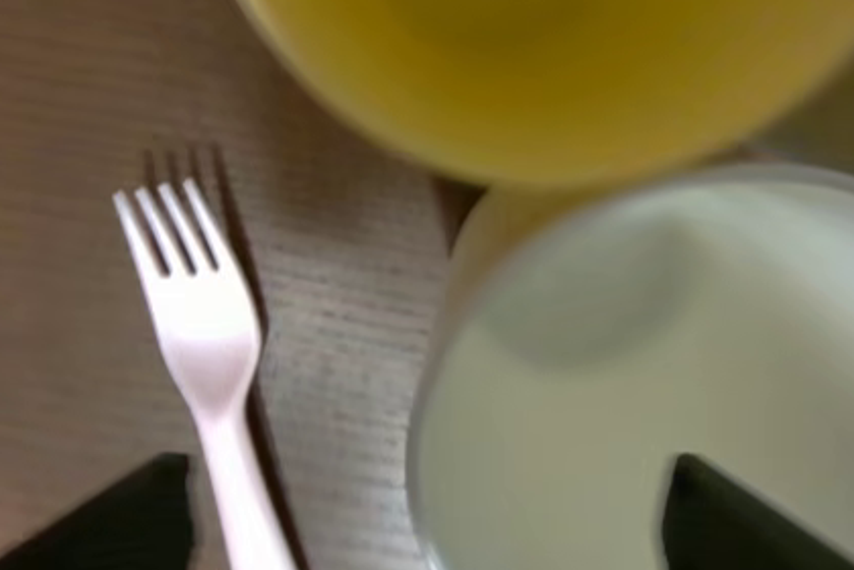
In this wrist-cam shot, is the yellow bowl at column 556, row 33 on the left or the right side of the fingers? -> right
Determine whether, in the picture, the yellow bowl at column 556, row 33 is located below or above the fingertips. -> above
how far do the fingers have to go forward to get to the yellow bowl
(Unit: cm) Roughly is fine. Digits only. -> 8
